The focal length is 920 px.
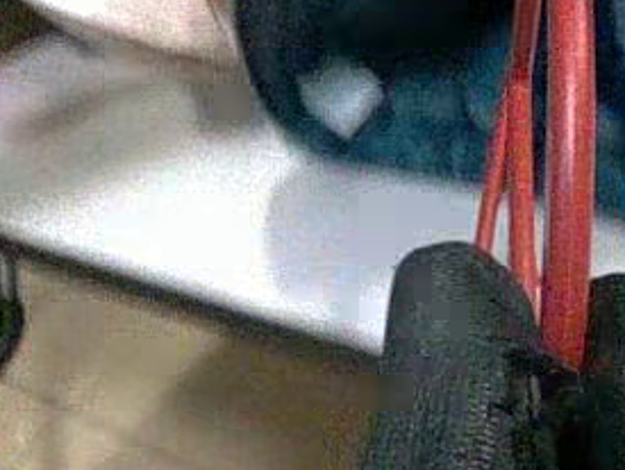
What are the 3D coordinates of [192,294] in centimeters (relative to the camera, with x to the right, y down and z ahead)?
(-3.4, 1.7, 27.7)

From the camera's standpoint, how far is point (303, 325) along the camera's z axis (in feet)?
0.827

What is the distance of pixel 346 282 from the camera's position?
0.261m

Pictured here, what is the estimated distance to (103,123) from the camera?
370 mm

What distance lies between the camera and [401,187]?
28.5 cm

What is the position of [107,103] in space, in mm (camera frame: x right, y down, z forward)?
(-79, -52, 383)

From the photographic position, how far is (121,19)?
382mm

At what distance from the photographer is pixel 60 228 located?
0.322 m

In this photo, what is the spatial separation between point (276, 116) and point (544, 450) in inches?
9.64

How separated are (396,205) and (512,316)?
202 mm

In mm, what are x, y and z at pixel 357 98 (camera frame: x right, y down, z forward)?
(16, -44, 302)

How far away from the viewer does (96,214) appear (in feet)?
1.055

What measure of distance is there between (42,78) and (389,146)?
7.42 inches

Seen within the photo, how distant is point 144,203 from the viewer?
12.50 inches

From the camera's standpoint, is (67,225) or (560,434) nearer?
(560,434)

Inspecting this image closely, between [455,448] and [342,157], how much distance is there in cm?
24.3

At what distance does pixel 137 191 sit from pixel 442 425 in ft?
0.881

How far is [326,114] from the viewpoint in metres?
0.300

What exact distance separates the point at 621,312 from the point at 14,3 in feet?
1.405
